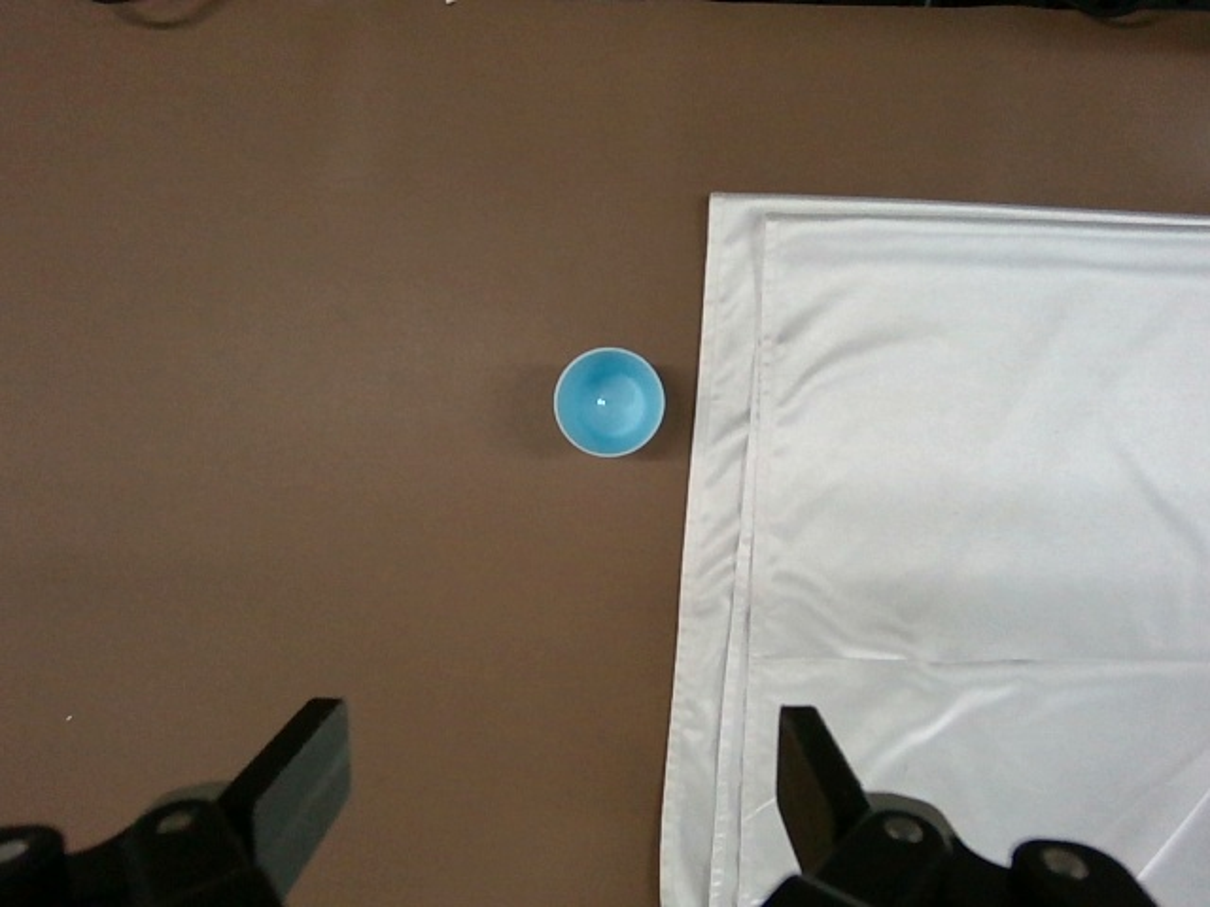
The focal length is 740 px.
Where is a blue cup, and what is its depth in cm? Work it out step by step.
Position in the image: (611, 392)
Edges: (609, 348), (609, 456)
Apparent size = 456 − 348 = 108 px
Actual size ≈ 8.1 cm
Depth = focal length × actual size / apparent size = 740 × 8.1 / 108 = 55.5 cm
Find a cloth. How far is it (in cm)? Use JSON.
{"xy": [948, 524], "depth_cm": 58.7}
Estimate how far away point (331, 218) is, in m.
0.596
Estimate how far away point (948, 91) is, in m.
0.573
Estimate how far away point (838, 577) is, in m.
0.592
